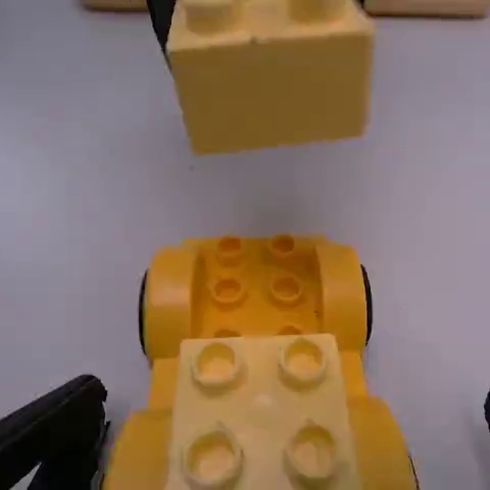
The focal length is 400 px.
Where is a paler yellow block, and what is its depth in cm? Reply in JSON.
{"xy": [270, 71], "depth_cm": 6.6}
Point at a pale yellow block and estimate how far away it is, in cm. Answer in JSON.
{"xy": [260, 412], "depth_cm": 7.3}
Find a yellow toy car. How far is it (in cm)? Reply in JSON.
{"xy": [256, 324], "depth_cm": 10.6}
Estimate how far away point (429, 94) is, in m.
0.255
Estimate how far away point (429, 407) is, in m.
0.115
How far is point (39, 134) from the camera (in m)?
0.199
